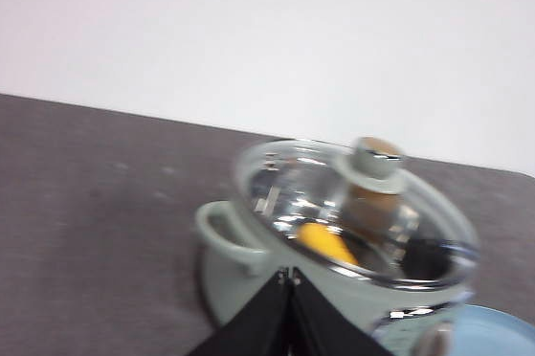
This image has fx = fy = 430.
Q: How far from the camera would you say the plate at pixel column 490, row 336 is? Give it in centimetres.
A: Approximately 49.7cm.
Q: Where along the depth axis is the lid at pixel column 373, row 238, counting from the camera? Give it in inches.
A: Approximately 18.8in.
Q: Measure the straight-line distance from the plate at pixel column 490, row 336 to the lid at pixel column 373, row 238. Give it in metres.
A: Approximately 0.178m.
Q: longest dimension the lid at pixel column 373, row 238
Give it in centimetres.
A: Approximately 22.9cm.
